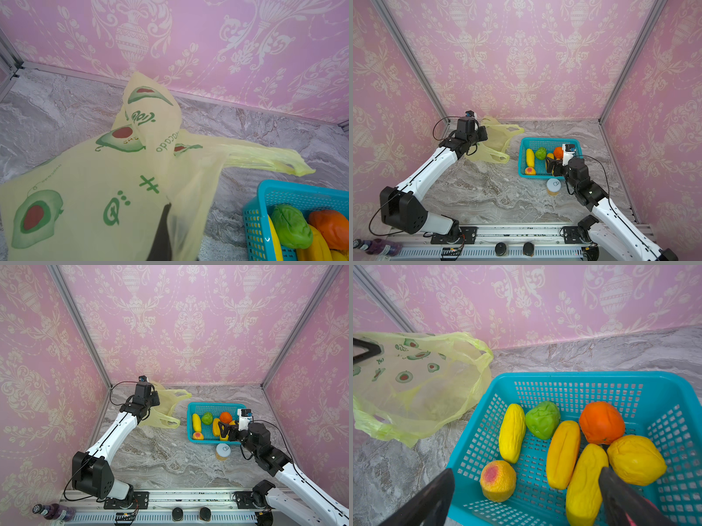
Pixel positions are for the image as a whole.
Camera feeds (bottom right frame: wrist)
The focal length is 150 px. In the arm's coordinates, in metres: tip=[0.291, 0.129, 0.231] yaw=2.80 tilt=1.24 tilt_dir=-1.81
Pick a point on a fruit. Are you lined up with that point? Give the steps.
Fruit: at (562, 454)
Going straight down, the gripper lands at: (562, 515)
Error right in the image ≈ 0.020 m
Error up in the image ≈ 0.075 m
Image right, in the arm's axes = (cos(yaw), sin(yaw)) = (cos(2.80), sin(2.80)) = (-0.942, 0.335)
Image up, in the arm's axes = (-sin(yaw), cos(yaw)) = (-0.335, -0.942)
Move = error right · image right + error up · image up = 0.020 · (-0.942, 0.335) + 0.075 · (-0.335, -0.942) = (-0.044, -0.064) m
New position = tip + move = (0.291, 0.129) + (-0.044, -0.064) = (0.247, 0.065) m
Distance to move = √((-0.044)² + (-0.064)²) = 0.078 m
Lined up (within 0.02 m)? 0.078 ≥ 0.02, so no
